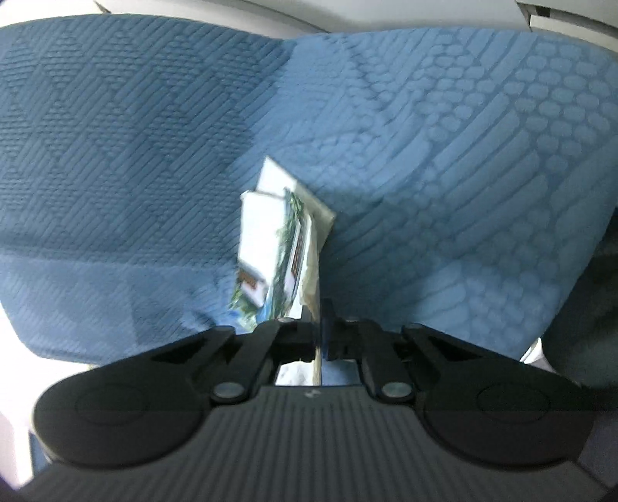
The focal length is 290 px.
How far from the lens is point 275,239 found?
301 millimetres

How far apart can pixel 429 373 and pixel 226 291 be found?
1.426 feet

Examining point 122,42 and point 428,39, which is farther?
point 122,42

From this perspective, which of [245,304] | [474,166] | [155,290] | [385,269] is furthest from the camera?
[155,290]

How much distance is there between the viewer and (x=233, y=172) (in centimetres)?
36.9

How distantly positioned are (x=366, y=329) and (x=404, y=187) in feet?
0.335

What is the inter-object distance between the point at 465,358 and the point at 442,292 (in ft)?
0.258

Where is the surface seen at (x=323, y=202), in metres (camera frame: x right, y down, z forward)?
(0.008, -0.031, 0.231)

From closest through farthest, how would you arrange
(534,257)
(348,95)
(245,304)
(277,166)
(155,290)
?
1. (534,257)
2. (348,95)
3. (277,166)
4. (245,304)
5. (155,290)

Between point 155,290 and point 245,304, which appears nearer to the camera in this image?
point 245,304

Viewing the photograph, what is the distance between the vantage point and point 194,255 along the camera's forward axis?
398mm

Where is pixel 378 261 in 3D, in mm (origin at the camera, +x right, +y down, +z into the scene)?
(42, 14, 181)

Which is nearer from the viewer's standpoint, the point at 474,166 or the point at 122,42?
the point at 474,166

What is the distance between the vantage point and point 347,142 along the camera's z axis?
0.207m

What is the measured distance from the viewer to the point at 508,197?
0.109 m

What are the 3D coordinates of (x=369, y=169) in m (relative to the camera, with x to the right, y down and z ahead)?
(0.038, -0.048, 0.188)

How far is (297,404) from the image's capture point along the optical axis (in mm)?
52

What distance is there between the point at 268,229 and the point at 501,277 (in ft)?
0.812

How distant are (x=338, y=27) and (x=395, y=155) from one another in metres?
0.372

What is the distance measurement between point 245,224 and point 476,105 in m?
0.306

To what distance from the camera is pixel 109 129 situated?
0.265m

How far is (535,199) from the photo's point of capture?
0.320 feet

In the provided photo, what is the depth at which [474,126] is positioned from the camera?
12.2 cm
